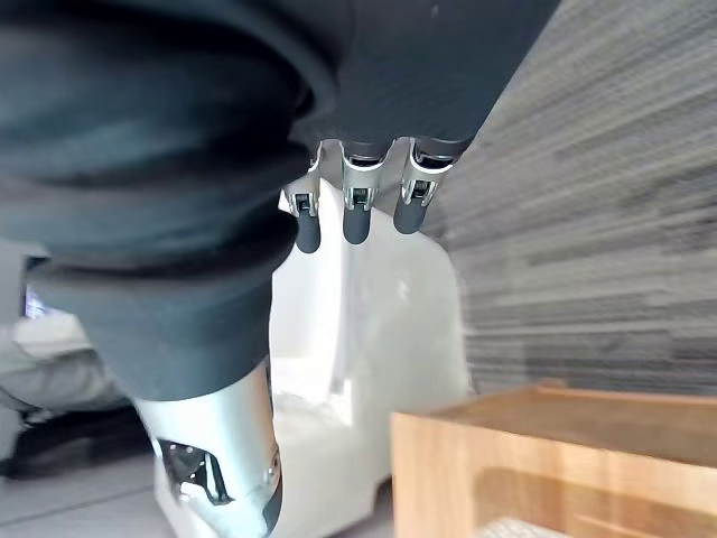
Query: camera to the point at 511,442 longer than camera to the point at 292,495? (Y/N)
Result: N.
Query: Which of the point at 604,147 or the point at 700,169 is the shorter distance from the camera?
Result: point at 700,169
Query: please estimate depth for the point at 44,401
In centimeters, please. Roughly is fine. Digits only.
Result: 89
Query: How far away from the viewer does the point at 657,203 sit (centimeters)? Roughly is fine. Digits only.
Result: 54
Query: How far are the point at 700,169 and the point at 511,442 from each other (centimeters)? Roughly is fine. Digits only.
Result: 54
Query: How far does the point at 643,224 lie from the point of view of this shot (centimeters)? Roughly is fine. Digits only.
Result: 56
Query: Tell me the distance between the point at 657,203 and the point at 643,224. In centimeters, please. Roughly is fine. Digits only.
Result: 4
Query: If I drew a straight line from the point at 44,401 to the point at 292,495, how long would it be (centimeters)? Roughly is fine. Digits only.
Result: 82
